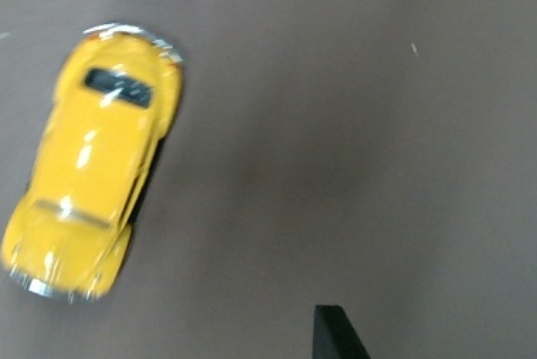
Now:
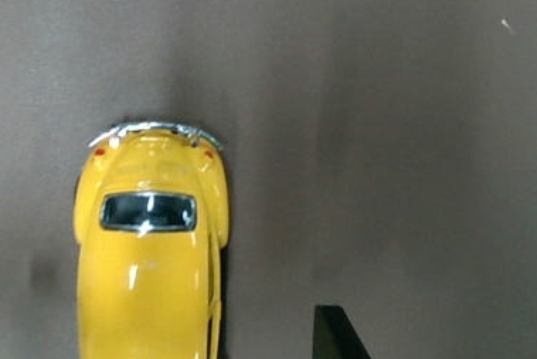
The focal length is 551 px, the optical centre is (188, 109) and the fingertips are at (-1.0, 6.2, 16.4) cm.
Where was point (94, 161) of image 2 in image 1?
[85, 43]
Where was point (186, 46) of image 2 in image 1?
out of view
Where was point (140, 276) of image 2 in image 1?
[94, 130]
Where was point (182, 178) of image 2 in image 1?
[149, 73]
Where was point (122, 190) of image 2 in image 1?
[102, 67]
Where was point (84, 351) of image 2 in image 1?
[36, 174]
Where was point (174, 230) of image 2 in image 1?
[131, 105]
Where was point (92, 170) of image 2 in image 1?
[82, 50]
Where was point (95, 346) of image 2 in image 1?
[45, 173]
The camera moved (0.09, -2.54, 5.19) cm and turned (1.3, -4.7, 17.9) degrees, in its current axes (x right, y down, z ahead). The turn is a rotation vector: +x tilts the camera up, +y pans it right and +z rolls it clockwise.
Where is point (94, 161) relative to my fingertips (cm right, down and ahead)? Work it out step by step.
Same point in image 1: (85, 43)
Lens distortion: small
With the camera's turn undone = (85, 43) rotated by (-1.3, 4.7, -17.9) degrees = (118, 84)
Disparity in y = 84 - 161 = -77 px
Pixels from centre = 84 - 109 = -25 px
Depth = (focal length * move down - pixels from centre * move ahead) / disparity = (551 * (-2.54) - (-25) * 5.19) / (-77) = (-1399.54 - (-129.75)) / (-77) = -1269.79 / (-77) = 16.5 cm
Right of the camera = (x - centre x) * depth / focal length = (94 - 188) * 16.5 / 551 = -2.8 cm
Down from the camera = (y - centre y) * depth / focal length = (161 - 109) * 16.5 / 551 = 1.6 cm
Offset = (right, down, depth) - fingertips = (-2.8, 1.6, 16.5) - (-1.0, 6.2, 16.4) = (-1.8, -4.6, 0.1) cm
Between the fingers? no
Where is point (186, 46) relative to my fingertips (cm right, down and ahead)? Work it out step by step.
Same point in image 1: out of view, so can't triangulate
Depth ~ 17.3 cm
Right of the camera = (x - centre x) * depth / focal length = (186 - 188) * 17.3 / 551 = -0.1 cm
Down from the camera = (y - centre y) * depth / focal length = (46 - 109) * 17.3 / 551 = -2.0 cm
Offset = (right, down, depth) - fingertips = (-0.1, -2.0, 17.3) - (-1.0, 6.2, 16.4) = (0.9, -8.2, 0.9) cm
Between the fingers? no
